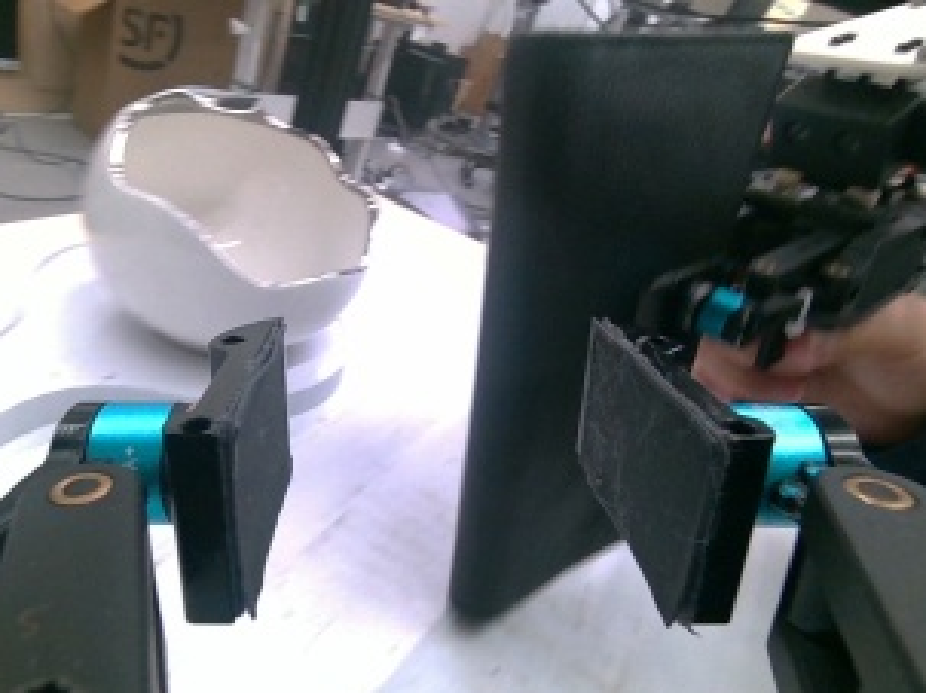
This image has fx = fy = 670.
(1) Test: the round white bowl width greater than 30 cm? True or false?
Solution: false
